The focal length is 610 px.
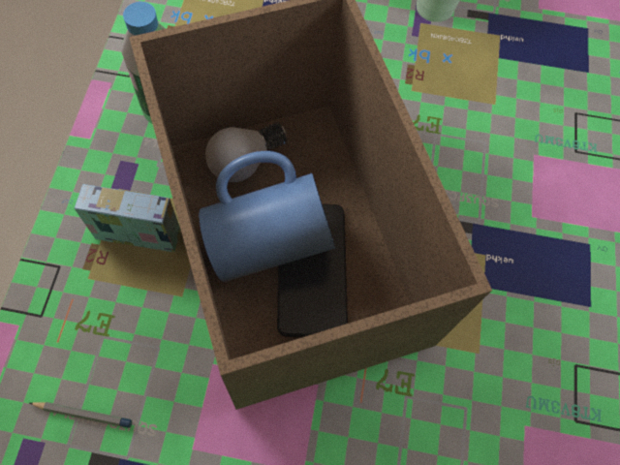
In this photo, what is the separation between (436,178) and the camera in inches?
18.66

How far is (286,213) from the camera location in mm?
540

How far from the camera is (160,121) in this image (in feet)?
1.58

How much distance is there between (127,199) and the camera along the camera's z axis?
56.1cm

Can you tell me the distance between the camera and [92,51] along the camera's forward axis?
6.098ft

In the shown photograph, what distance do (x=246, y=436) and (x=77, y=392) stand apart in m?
0.16

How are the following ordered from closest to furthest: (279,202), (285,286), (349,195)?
(279,202) → (285,286) → (349,195)

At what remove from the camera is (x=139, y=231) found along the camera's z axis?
0.58 m

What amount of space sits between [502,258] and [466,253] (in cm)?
20.4

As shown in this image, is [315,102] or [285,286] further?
[315,102]

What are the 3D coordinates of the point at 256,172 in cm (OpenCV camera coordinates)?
(-5.8, -6.5, 65.8)

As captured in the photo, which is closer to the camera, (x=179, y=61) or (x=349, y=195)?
(x=179, y=61)

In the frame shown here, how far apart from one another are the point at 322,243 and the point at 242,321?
11.5 centimetres

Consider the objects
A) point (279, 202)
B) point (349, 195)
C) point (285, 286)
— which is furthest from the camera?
point (349, 195)

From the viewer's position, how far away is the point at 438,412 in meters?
0.57

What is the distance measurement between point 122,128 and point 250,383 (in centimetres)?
35.5

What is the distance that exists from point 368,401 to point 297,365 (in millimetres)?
138

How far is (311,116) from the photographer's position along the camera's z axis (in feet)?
2.27

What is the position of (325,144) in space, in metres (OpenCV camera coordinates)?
(0.018, -0.097, 0.677)

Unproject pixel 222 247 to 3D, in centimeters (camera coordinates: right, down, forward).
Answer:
(-7.9, 1.3, 54.3)

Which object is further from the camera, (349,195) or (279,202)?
(349,195)

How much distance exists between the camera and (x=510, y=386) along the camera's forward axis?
0.58m

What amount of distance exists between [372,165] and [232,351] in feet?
0.74
